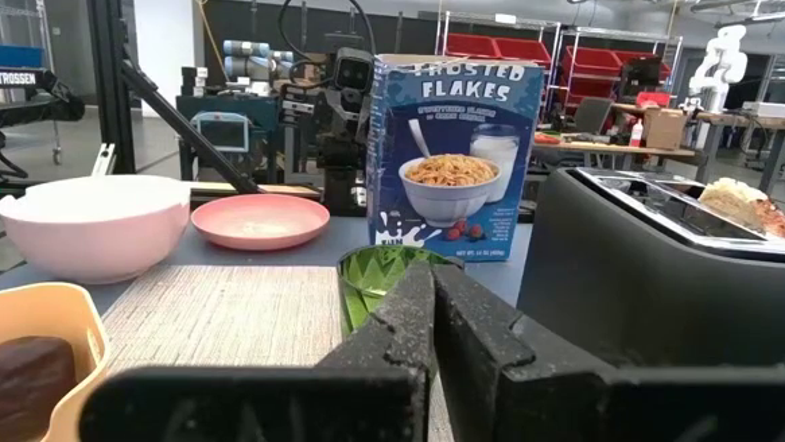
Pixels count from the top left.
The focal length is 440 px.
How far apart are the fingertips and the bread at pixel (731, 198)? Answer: That's about 25.4cm.
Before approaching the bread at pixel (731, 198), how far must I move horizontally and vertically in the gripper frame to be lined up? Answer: Go 20.0cm to the right and 3.5cm down.
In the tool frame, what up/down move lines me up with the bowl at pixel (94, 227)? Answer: It's 11.1cm down in the gripper's frame.
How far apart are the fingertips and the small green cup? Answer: That's about 24.9cm.
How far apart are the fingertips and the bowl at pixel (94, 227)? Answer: That's about 41.6cm.
